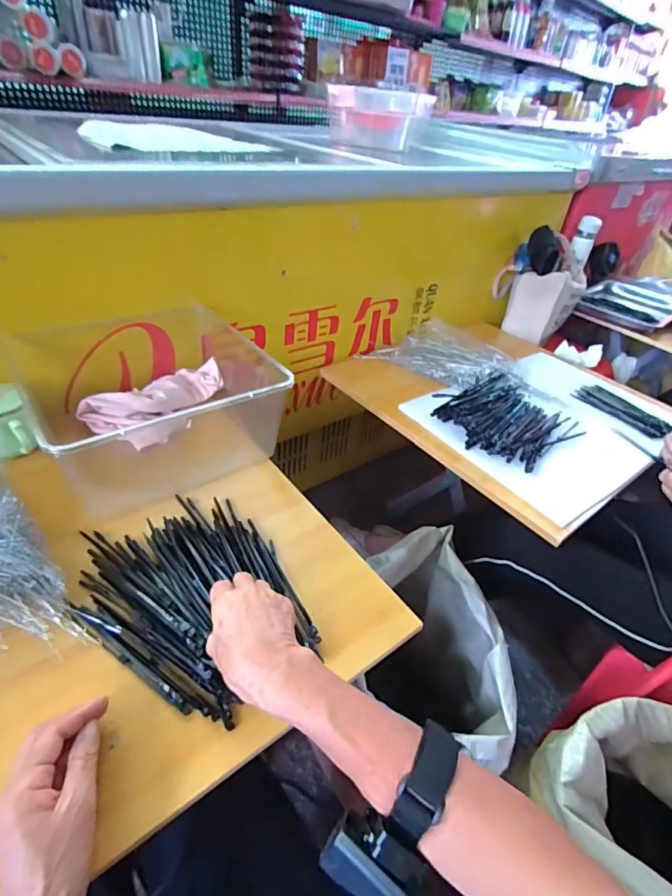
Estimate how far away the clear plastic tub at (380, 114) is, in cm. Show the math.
Endpoints: (327, 106), (431, 118)
Physical size ≈ 33.2 cm
Size in the image = √((431 - 327)² + (118 - 106)²) = 105 px
Focal length ≈ 450 px
Distance = focal length × physical size / size in the image = 450 × 33.2 / 105 = 142.3 cm
